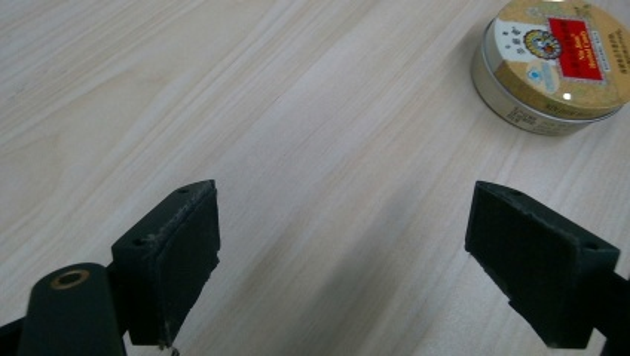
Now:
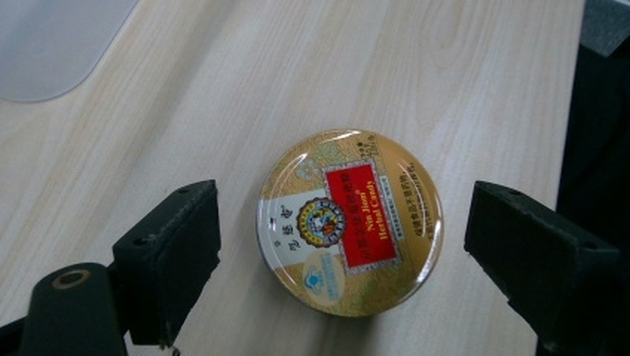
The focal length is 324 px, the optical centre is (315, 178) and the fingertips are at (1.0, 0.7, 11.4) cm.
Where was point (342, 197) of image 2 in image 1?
[560, 35]
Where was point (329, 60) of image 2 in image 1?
out of view
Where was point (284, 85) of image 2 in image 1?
out of view
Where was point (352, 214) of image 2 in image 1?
[568, 46]
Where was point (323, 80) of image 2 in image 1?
out of view
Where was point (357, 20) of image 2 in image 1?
out of view
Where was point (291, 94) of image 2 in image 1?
out of view
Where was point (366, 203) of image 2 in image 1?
[579, 43]
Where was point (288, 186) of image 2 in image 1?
[518, 17]
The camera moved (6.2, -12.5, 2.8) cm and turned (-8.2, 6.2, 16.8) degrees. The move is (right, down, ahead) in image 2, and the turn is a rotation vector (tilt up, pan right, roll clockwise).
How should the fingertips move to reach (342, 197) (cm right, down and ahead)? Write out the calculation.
In image 1: (560, 35)
Lens distortion: small
Corrected for the turn = (560, 35) rotated by (8.2, -6.2, -16.8) degrees = (470, -75)
Disparity in y = -75 - 197 = -272 px
Pixels from centre = -75 - 178 = -253 px
Depth = (focal length * move down - pixels from centre * move ahead) / disparity = (324 * (-12.5) - (-253) * 2.8) / (-272) = (-4050 - (-708.4)) / (-272) = -3341.6 / (-272) = 12.3 cm
Right of the camera = (x - centre x) * depth / focal length = (342 - 315) * 12.3 / 324 = 1.0 cm
Down from the camera = (y - centre y) * depth / focal length = (197 - 178) * 12.3 / 324 = 0.7 cm
From the fingertips = (right, down, depth) - fingertips = (1.0, 0.7, 12.3) - (1.0, 0.7, 11.4) = (0.0, 0.0, 0.9) cm
Is that point where the fingertips would close? maybe
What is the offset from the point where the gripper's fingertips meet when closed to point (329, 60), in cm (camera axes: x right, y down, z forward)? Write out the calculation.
In image 1: out of view, so can't triangulate
Depth ~ 16.4 cm
Right of the camera = (x - centre x) * depth / focal length = (329 - 315) * 16.4 / 324 = 0.7 cm
Down from the camera = (y - centre y) * depth / focal length = (60 - 178) * 16.4 / 324 = -6.0 cm
From the fingertips = (right, down, depth) - fingertips = (0.7, -6.0, 16.4) - (1.0, 0.7, 11.4) = (-0.3, -6.7, 5.0) cm
Is that point where the fingertips would close? no
